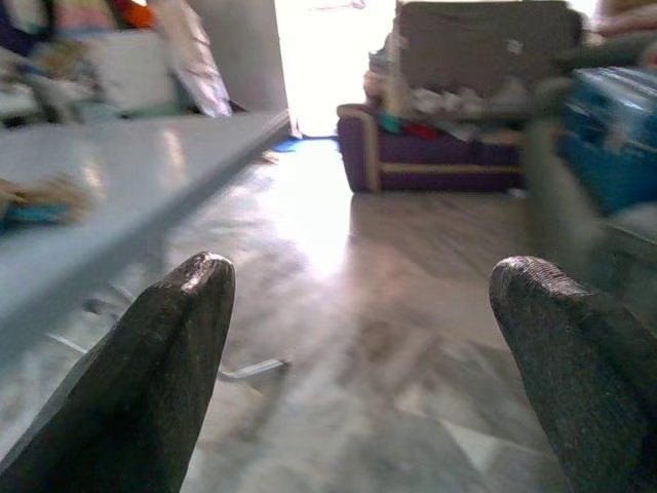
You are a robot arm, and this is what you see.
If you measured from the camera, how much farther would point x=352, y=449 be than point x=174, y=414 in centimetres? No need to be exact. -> approx. 91 centimetres
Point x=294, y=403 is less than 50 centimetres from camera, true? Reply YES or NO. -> NO
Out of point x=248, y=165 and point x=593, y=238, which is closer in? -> point x=248, y=165
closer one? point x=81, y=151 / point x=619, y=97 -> point x=81, y=151
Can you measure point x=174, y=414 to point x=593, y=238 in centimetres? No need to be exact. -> approx. 106 centimetres
